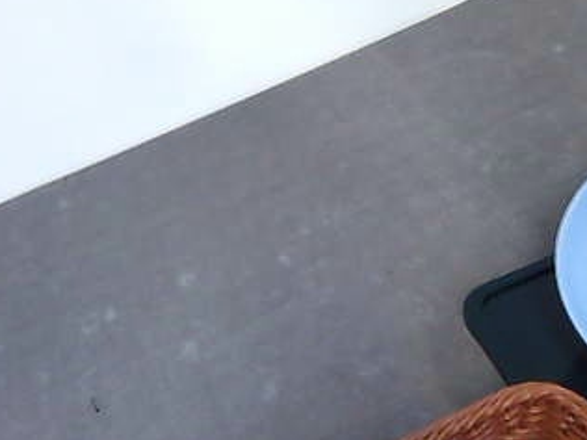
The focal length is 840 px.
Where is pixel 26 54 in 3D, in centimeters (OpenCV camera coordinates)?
(-22.9, -14.2, 76.2)

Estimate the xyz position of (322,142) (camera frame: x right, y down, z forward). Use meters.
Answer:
(0.027, -0.072, 0.785)

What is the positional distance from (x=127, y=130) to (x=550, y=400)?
0.521m

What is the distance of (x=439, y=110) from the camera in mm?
775

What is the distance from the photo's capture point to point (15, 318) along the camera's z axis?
718 millimetres

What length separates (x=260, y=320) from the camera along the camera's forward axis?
647 millimetres

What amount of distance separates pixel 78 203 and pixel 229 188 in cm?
14.7

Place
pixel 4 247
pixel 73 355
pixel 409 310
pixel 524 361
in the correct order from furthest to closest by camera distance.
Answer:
pixel 4 247 → pixel 73 355 → pixel 409 310 → pixel 524 361

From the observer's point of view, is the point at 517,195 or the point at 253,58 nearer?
the point at 517,195

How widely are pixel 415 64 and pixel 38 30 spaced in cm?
34.7

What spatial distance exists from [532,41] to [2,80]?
488mm

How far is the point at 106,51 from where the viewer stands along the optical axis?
0.785m

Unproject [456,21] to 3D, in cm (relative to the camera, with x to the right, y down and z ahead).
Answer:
(16.8, -20.5, 87.4)

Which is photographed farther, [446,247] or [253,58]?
[253,58]

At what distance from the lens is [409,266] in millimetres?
647

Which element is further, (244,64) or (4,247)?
(244,64)

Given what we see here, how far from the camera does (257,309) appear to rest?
0.656 meters

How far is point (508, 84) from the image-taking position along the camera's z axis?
0.778m

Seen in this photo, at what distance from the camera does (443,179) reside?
0.709 metres

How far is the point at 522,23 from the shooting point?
2.763 ft

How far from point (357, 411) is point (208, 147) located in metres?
0.347

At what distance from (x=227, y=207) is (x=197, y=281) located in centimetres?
8.7

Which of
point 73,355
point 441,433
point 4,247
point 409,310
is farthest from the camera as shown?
point 4,247
